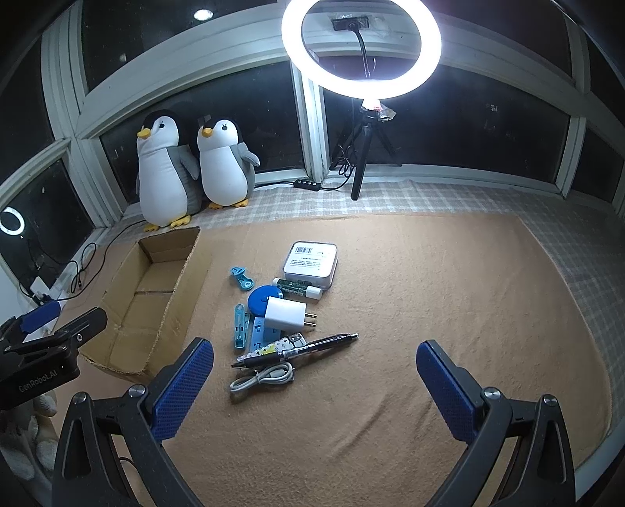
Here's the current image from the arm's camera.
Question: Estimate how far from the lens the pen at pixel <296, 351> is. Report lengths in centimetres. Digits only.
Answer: 25.1

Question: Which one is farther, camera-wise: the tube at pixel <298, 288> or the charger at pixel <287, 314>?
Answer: tube

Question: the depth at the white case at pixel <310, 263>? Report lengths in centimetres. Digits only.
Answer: 33.7

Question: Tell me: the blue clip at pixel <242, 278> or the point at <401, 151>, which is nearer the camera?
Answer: blue clip at pixel <242, 278>

